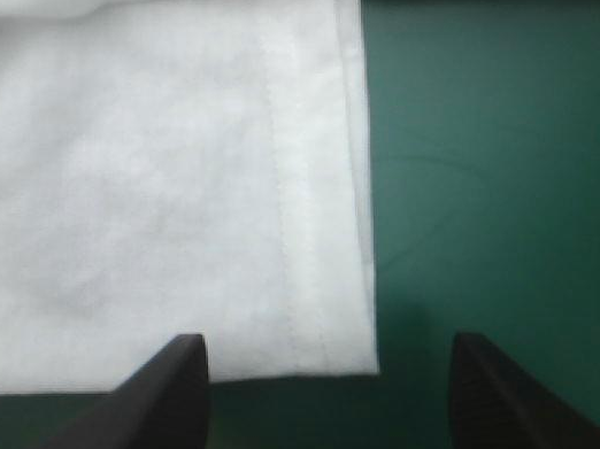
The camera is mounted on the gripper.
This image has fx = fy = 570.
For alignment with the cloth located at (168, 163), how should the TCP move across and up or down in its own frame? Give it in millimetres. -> left: 39, up: 38
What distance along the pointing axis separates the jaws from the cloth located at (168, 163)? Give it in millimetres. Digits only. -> 29
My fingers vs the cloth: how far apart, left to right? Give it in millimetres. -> left: 39
